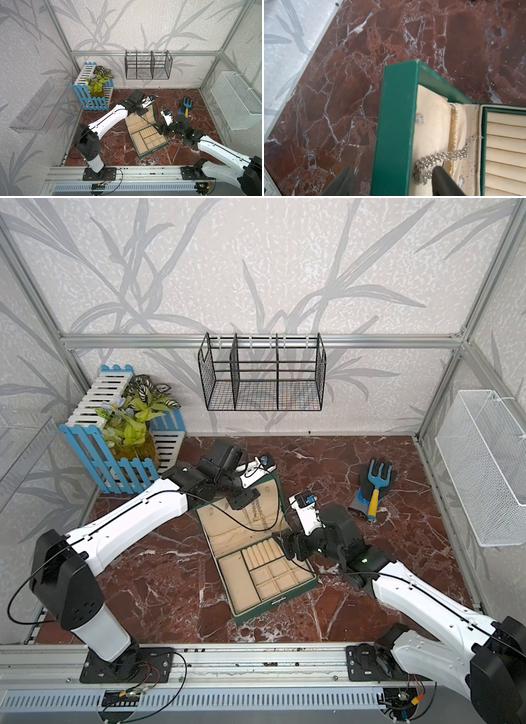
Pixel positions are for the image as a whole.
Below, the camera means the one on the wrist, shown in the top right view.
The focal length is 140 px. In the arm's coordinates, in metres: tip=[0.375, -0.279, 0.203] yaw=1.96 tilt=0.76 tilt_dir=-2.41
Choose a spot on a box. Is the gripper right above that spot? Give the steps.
Box: pixel (393, 111)
Spot straight below the gripper: (392, 173)
Gap right in the image ≈ 0.006 m
Gap up in the image ≈ 0.039 m
Image right, in the arm's axes = (cos(yaw), sin(yaw)) = (cos(1.96), sin(1.96)) = (-0.379, 0.925)
Image up, in the arm's axes = (-sin(yaw), cos(yaw)) = (-0.925, -0.379)
Move = gap right · image right + gap up · image up = 0.006 · (-0.379, 0.925) + 0.039 · (-0.925, -0.379) = (-0.038, -0.009) m
New position = tip + move = (0.375, -0.279) + (-0.038, -0.009) = (0.337, -0.288) m
Distance to move = √((-0.038)² + (-0.009)²) = 0.039 m
Lined up (within 0.02 m)? 0.039 ≥ 0.02, so no
